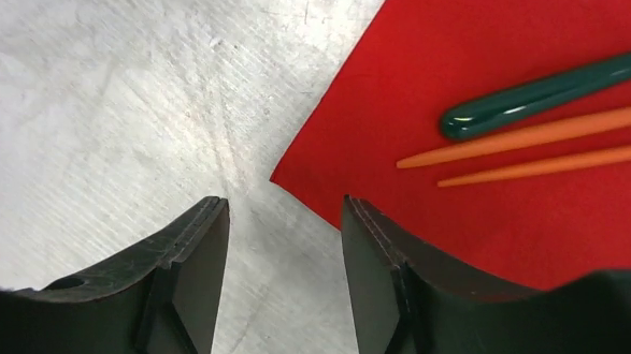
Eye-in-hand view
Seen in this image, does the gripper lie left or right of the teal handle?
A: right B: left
B
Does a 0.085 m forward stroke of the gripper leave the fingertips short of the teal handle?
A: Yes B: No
B
